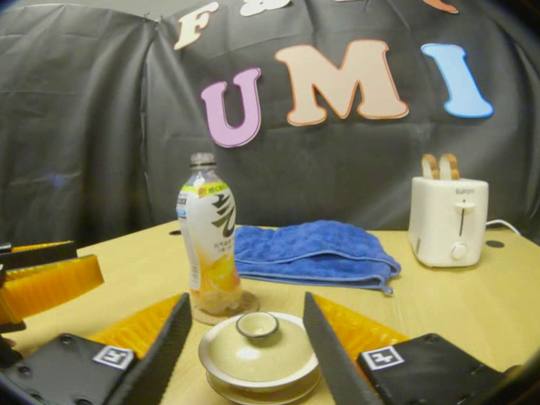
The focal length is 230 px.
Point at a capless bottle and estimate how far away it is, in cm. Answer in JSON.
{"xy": [211, 237], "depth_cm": 23.0}
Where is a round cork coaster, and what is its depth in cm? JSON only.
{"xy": [224, 313], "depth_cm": 25.0}
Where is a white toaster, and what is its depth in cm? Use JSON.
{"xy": [449, 221], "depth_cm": 26.3}
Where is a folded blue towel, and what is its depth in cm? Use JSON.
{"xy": [313, 254], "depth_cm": 34.9}
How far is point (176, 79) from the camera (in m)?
0.818
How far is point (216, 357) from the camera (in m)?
0.124
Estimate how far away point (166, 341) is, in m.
0.090
